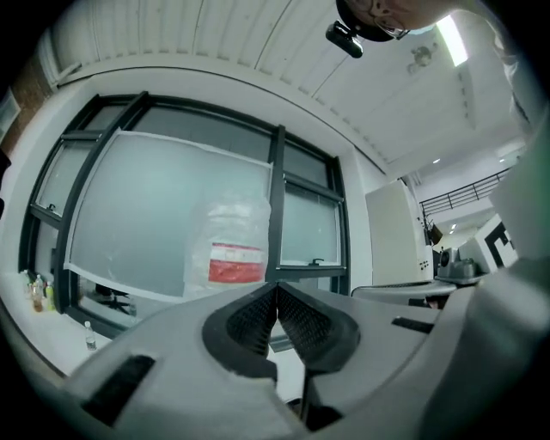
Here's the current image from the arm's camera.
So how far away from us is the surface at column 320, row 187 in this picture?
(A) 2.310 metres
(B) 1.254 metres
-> B
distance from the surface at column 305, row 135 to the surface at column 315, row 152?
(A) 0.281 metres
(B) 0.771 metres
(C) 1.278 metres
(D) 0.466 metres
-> A
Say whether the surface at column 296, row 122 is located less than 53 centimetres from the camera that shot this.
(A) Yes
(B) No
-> B
